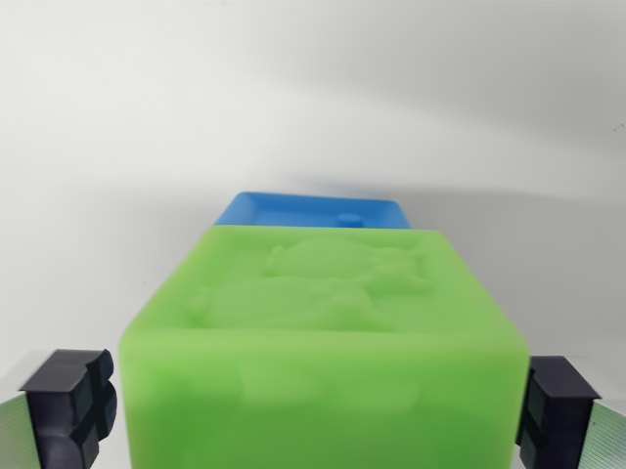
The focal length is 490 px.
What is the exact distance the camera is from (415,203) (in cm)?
16.7

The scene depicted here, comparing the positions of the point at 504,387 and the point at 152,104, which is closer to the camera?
the point at 504,387

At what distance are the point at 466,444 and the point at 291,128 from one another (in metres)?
0.113

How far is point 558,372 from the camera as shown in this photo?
9.8 cm

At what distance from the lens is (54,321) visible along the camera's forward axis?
0.594ft

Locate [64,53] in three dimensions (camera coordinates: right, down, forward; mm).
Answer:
(-79, -57, 154)

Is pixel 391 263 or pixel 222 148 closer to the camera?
pixel 391 263

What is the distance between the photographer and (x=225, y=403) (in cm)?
7.1

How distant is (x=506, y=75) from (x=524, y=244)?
0.057 metres

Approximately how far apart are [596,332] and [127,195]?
6.77 inches

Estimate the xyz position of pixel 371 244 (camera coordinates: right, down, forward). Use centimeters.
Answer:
(1.1, 0.2, 10.4)

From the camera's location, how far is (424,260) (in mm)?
100

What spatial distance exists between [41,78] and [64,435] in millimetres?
116

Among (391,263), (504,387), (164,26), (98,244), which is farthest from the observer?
(98,244)

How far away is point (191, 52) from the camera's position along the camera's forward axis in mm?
154

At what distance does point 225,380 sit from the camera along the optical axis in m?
0.070

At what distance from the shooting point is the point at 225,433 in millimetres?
72

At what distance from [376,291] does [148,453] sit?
43mm

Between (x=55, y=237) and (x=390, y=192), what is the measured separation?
0.381 ft

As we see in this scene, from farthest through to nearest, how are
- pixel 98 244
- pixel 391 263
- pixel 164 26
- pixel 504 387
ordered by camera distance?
pixel 98 244, pixel 164 26, pixel 391 263, pixel 504 387

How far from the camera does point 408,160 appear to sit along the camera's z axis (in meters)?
0.163

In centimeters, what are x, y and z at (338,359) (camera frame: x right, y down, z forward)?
(0.3, 1.7, 7.0)
